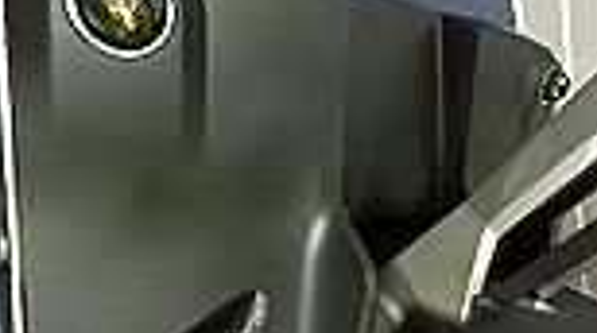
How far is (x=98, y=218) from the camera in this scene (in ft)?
0.64

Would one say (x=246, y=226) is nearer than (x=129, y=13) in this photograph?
No

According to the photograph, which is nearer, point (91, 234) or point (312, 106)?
point (91, 234)

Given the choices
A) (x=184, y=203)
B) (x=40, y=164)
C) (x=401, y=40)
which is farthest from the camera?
(x=401, y=40)

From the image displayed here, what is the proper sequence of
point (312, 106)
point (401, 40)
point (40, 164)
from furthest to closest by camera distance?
1. point (401, 40)
2. point (312, 106)
3. point (40, 164)

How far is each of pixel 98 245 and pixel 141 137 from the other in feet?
0.22

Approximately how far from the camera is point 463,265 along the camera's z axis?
248 millimetres

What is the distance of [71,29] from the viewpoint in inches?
6.76

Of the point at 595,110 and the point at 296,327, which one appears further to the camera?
the point at 296,327

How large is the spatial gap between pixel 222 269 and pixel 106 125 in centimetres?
12.2

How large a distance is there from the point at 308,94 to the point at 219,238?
12.4cm

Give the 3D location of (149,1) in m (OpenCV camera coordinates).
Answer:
(-0.077, -0.085, 0.180)

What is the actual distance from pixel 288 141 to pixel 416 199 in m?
0.21

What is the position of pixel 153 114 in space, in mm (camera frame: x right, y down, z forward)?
(-84, -30, 201)

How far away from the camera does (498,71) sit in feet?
1.35

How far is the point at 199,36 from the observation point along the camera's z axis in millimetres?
210

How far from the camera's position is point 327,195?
0.29 meters

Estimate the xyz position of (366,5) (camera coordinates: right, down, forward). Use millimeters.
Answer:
(68, -160, 348)

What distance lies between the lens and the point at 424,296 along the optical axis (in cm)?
26.4

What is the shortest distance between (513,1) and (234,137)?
0.96 m

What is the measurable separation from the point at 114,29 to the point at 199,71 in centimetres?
5.1

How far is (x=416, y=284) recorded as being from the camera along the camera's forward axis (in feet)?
0.88

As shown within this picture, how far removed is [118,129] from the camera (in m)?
0.19
